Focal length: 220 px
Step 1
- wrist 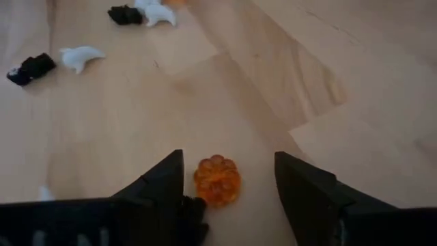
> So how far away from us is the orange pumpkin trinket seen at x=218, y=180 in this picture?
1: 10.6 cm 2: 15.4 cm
1
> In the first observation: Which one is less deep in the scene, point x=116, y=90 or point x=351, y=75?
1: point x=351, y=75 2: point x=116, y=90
1
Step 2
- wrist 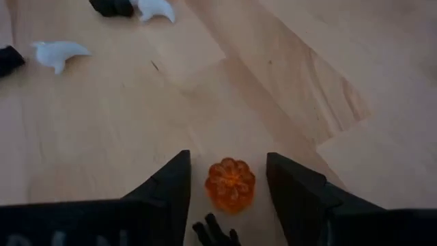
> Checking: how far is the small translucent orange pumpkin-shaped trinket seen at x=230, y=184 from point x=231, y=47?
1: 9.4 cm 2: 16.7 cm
1
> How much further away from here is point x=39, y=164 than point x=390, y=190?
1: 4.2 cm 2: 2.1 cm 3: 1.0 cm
2
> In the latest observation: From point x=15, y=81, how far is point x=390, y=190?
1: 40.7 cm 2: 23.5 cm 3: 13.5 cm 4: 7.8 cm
2
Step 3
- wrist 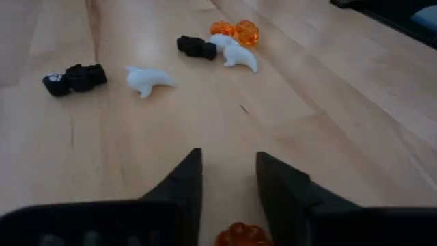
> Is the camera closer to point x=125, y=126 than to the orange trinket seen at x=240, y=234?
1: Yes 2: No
2
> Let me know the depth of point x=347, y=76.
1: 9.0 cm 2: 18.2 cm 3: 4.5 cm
2
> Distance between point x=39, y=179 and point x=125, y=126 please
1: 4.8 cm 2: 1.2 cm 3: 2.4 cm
1
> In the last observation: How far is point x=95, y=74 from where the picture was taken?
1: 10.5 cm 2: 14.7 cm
2
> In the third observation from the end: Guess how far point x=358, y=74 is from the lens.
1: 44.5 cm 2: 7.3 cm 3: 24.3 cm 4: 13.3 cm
4
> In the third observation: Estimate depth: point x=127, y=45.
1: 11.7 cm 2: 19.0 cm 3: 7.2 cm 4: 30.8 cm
2
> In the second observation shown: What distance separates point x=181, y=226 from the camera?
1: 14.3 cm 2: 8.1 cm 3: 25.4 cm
2
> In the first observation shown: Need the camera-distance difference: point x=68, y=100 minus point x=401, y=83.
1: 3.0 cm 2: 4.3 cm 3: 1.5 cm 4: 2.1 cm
2
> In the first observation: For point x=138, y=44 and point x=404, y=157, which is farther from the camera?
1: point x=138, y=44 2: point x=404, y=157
1
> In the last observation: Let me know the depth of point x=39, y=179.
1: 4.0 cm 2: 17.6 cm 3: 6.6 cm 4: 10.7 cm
4
